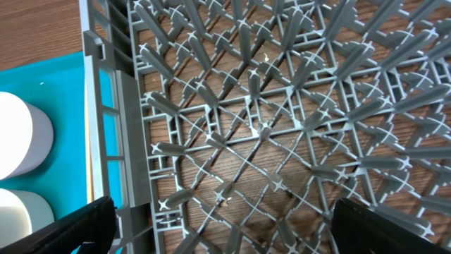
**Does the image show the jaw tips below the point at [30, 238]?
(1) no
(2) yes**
1

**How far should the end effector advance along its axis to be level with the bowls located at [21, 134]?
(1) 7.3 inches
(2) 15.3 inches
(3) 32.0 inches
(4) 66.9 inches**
1

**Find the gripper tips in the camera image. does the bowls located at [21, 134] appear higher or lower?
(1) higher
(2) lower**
1

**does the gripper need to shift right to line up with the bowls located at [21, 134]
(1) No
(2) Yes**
1

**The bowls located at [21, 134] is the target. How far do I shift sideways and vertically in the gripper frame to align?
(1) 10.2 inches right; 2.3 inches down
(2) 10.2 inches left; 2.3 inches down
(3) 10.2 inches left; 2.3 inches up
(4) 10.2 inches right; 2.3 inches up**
2

